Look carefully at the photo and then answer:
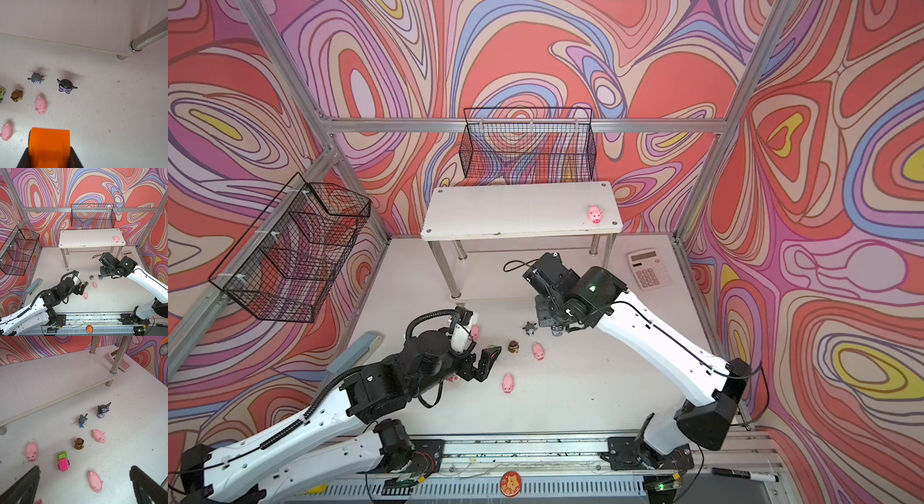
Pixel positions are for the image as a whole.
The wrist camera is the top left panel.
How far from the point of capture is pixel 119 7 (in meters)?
0.339

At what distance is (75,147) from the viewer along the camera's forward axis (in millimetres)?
348

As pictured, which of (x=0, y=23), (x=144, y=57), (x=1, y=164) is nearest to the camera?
(x=0, y=23)

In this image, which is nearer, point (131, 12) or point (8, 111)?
point (8, 111)

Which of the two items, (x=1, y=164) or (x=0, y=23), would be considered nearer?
(x=0, y=23)

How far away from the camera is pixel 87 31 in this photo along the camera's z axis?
316mm

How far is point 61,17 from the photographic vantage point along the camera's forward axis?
304 millimetres

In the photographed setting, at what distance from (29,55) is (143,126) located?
384 millimetres

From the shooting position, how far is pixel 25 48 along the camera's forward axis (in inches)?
13.30

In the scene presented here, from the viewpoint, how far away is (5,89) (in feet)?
1.032

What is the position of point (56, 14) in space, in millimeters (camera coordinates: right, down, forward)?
(-71, -169, 302)

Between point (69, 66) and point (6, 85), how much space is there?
0.204m

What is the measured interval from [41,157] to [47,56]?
321 mm

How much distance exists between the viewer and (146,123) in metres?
0.399

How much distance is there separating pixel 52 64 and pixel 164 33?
248 mm

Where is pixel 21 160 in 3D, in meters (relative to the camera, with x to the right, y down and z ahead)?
(-0.041, 0.048, 0.069)

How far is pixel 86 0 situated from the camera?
0.322 m
